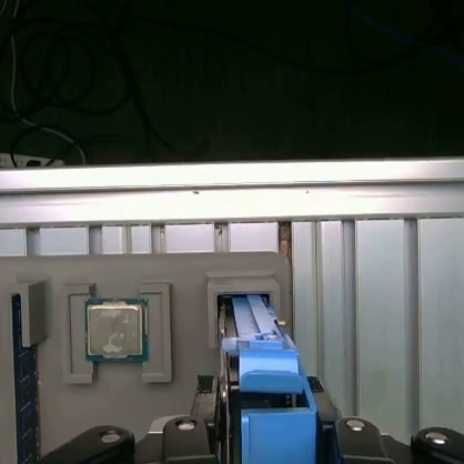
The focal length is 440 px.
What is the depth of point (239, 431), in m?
0.121
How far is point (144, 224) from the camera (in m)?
0.278
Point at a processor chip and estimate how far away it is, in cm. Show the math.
Position in the image: (116, 321)
Endpoints: (116, 300), (116, 360)
Size in the image = 360 - 300 = 60 px
Real size ~ 3.6 cm
Depth = focal length * real size / size in the image = 440 * 3.6 / 60 = 26.4 cm
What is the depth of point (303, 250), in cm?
27.8
